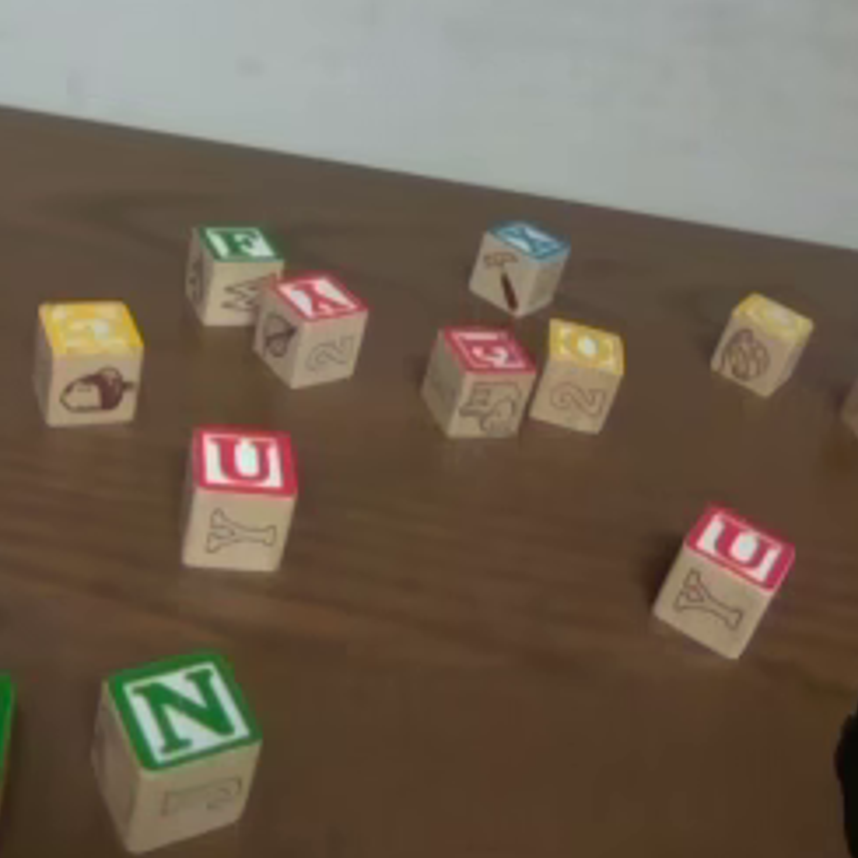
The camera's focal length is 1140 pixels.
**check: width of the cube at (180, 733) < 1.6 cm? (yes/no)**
no

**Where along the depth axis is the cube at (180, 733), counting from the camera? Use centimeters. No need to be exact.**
About 25 cm from the camera.

